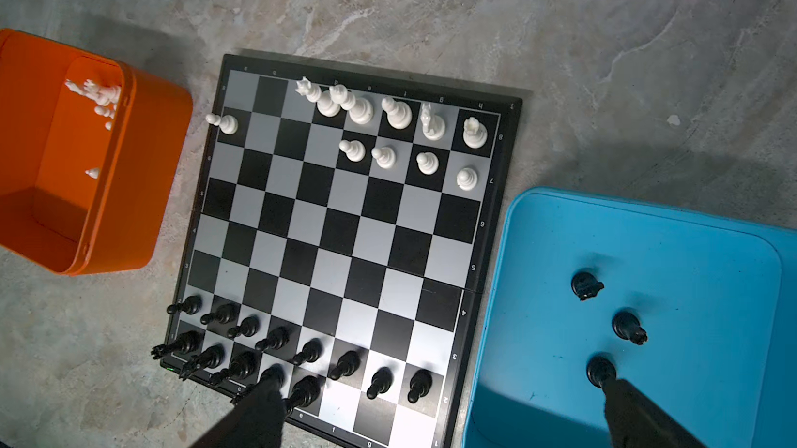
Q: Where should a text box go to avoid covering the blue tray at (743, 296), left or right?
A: Left.
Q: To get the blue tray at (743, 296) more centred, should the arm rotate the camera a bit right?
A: Yes.
